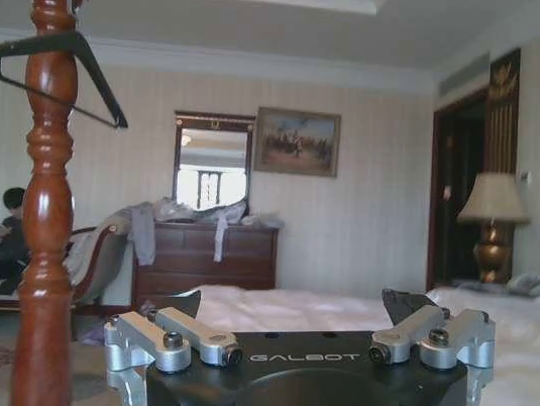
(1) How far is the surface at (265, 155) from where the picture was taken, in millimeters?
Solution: 3815 mm
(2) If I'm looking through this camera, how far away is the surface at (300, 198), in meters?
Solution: 3.844 m
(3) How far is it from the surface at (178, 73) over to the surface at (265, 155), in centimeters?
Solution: 112.9 cm
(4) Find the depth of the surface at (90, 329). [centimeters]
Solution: 291.0 cm
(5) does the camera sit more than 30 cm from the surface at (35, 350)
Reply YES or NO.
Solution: YES
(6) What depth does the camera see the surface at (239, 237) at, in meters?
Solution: 3.281 m
